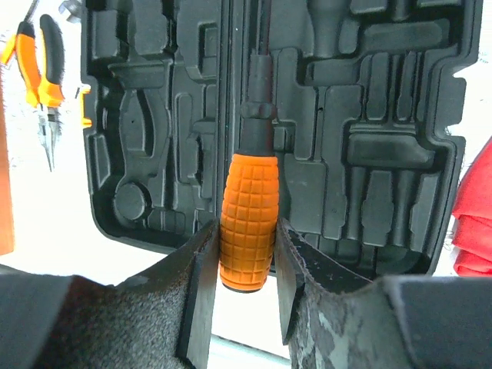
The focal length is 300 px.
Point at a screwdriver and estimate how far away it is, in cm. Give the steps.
Location: (250, 205)
Opposite edges: (240, 291), (269, 53)
Size in the image = sqrt((269 - 240)^2 + (291 - 53)^2) = 240 px
Real size: about 10.3 cm
Depth = focal length * real size / size in the image = 300 * 10.3 / 240 = 12.9 cm
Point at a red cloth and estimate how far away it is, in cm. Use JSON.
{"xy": [472, 211], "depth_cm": 19.1}
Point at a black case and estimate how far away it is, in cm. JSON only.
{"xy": [367, 94], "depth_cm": 19.8}
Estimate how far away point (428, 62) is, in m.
0.180
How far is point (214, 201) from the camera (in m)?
0.239
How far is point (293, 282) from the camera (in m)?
0.072
